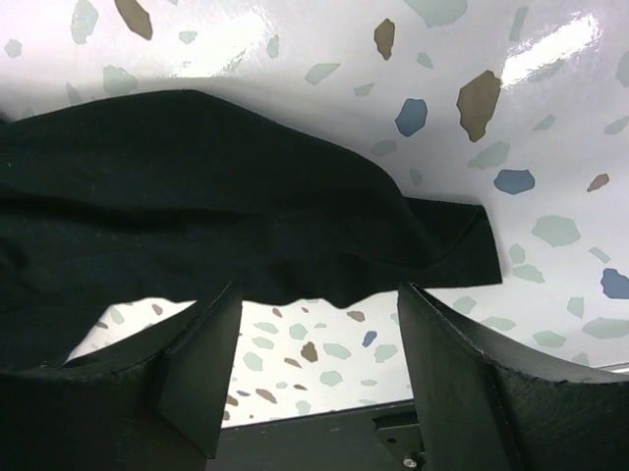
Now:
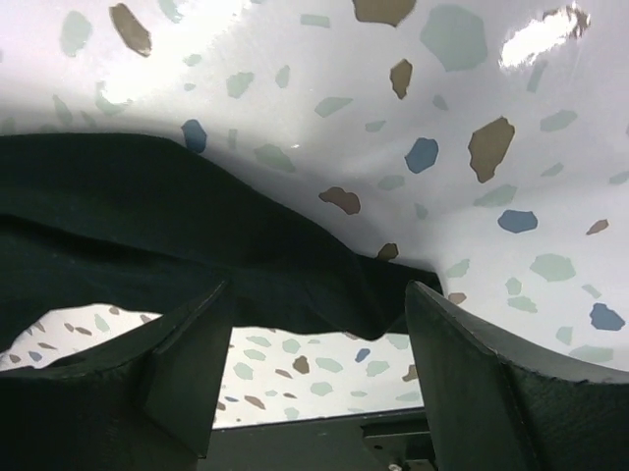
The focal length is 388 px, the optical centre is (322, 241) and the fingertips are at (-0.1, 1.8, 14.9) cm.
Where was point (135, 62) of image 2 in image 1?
[137, 42]
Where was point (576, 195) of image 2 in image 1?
[572, 149]
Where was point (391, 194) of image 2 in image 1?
[385, 160]
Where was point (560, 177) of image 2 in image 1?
[553, 130]
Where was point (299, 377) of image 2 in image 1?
[308, 366]
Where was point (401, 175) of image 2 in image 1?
[393, 139]
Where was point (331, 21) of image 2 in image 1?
out of view
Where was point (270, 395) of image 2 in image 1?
[281, 388]
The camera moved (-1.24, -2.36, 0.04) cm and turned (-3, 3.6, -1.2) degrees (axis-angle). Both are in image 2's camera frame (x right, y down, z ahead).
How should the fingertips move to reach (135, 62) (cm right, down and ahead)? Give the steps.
Same point in image 1: (137, 42)
Lens distortion: small
With the camera's turn undone = (137, 42) rotated by (3, -3.6, 1.2) degrees = (105, 4)
Parallax in y = 4 - 62 = -58 px
Pixels from centre = 4 - 241 = -237 px
Depth = (focal length * move down - pixels from centre * move ahead) / parallax = (388 * (-2.36) - (-237) * 0.04) / (-58) = (-915.68 - (-9.48)) / (-58) = -906.2 / (-58) = 15.6 cm
Right of the camera = (x - centre x) * depth / focal length = (135 - 322) * 15.6 / 388 = -7.5 cm
Down from the camera = (y - centre y) * depth / focal length = (62 - 241) * 15.6 / 388 = -7.2 cm
Offset = (right, down, depth) - fingertips = (-7.5, -7.2, 15.6) - (-0.1, 1.8, 14.9) = (-7.4, -9.0, 0.7) cm
Would closing now pinch that exact spot? no
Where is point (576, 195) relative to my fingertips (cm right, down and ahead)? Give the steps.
Same point in image 1: (572, 149)
Lens distortion: small
With the camera's turn undone = (572, 149) rotated by (3, -3.6, 1.2) degrees = (544, 136)
Parallax in y = 136 - 195 = -59 px
Pixels from centre = 136 - 241 = -105 px
Depth = (focal length * move down - pixels from centre * move ahead) / parallax = (388 * (-2.36) - (-105) * 0.04) / (-59) = (-915.68 - (-4.2)) / (-59) = -911.48 / (-59) = 15.4 cm
Right of the camera: about 10.2 cm
Down from the camera: about -1.9 cm
Offset = (right, down, depth) - fingertips = (10.2, -1.9, 15.4) - (-0.1, 1.8, 14.9) = (10.3, -3.7, 0.5) cm
Would closing now pinch that exact spot? no
